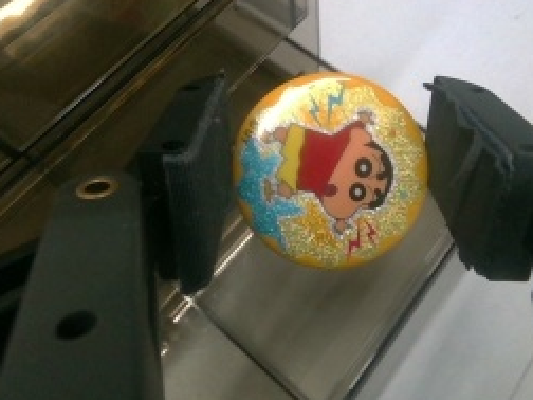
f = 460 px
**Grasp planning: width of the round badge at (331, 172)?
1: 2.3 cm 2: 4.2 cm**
2

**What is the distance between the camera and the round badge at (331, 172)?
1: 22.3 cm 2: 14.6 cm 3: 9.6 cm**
3

